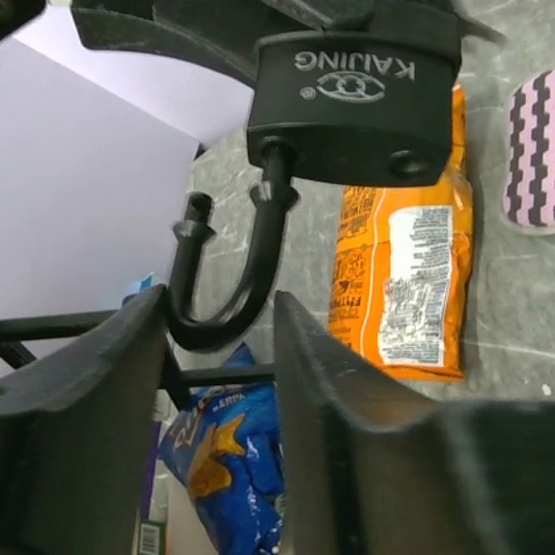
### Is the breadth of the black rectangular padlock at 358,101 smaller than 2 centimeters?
Nope

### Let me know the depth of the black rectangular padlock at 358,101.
Estimated at 5.1 inches.

